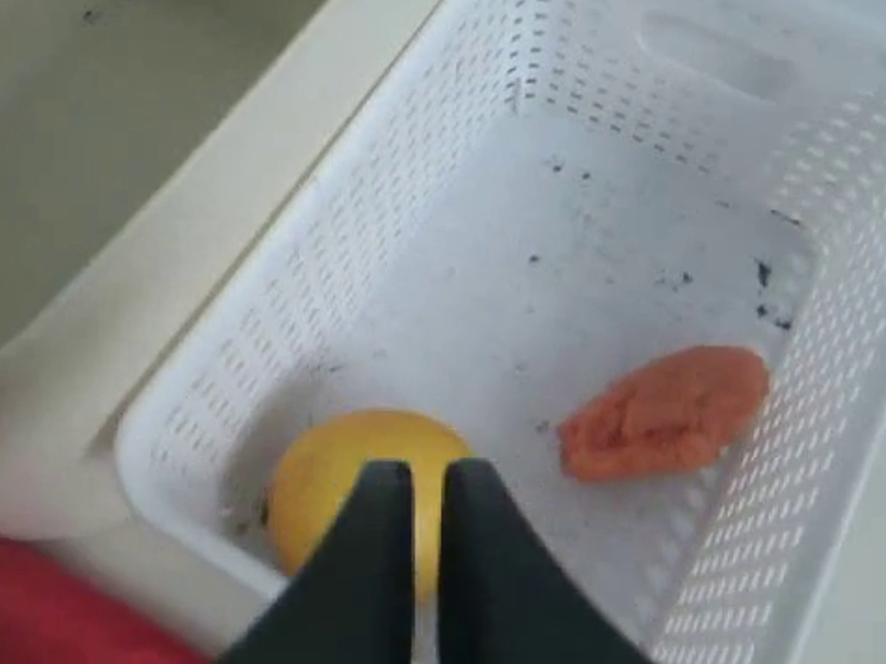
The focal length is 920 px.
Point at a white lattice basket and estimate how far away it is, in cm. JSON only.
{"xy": [373, 233], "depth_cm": 28.1}
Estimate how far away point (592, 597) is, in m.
0.083
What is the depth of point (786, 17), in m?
0.263
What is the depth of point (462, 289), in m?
0.312
